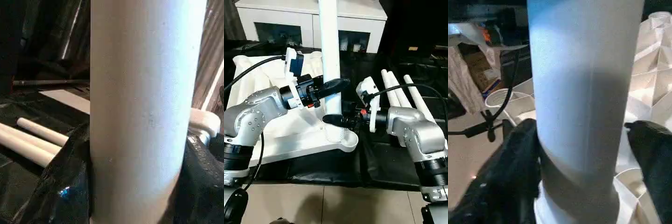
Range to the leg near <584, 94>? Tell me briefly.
It's 2.3 inches away.
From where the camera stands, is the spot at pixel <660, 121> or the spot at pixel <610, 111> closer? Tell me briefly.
The spot at pixel <610, 111> is closest.
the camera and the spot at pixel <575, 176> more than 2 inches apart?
Yep
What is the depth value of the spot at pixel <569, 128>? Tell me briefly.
Somewhere near 2.6 inches.
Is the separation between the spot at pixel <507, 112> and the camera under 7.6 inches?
Nope
